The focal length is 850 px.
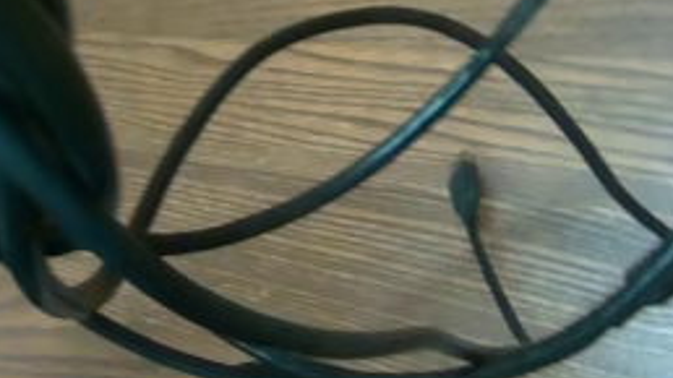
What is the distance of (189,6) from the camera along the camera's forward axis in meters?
0.495

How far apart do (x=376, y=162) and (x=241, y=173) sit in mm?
79

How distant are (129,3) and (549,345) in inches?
12.84

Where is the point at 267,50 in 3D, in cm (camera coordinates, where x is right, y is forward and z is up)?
(-3.8, 45.9, 7.5)

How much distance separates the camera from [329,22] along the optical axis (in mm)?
449

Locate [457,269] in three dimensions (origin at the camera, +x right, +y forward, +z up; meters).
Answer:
(0.052, 0.377, -0.035)

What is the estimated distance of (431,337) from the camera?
361 millimetres

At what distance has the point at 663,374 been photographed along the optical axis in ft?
1.089

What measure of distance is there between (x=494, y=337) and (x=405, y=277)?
1.89 inches

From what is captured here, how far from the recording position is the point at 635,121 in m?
0.367

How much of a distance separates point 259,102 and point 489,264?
154 mm

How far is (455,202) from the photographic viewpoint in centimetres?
38.6

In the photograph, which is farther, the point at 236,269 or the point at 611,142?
the point at 236,269

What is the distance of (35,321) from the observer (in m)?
0.467

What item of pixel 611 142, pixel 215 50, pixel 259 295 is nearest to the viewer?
pixel 611 142

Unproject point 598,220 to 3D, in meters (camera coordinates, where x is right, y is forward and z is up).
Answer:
(0.107, 0.360, -0.013)

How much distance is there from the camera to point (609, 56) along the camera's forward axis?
14.96 inches

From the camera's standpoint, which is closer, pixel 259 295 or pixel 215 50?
pixel 259 295

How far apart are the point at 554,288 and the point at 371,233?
87mm

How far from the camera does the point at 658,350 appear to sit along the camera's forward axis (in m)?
0.335

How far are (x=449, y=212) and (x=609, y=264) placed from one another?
0.071 m

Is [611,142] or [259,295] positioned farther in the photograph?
[259,295]

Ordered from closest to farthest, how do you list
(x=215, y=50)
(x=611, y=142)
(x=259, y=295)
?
(x=611, y=142), (x=259, y=295), (x=215, y=50)
